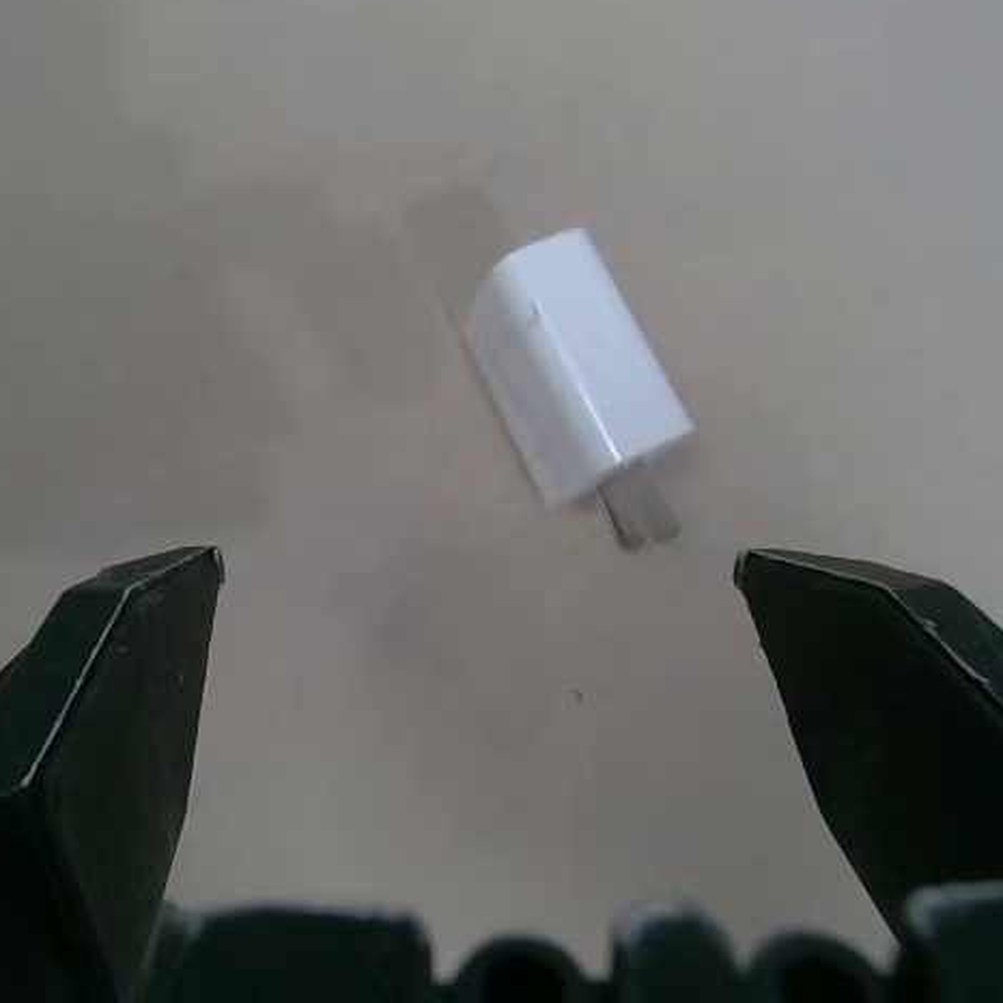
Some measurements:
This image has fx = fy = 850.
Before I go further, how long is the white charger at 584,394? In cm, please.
Tip to tip, the white charger at 584,394 measures about 6.3 cm.
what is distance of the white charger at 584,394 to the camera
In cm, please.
From the look of it, the white charger at 584,394 is 16.0 cm from the camera.
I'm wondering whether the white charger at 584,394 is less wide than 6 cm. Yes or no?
yes
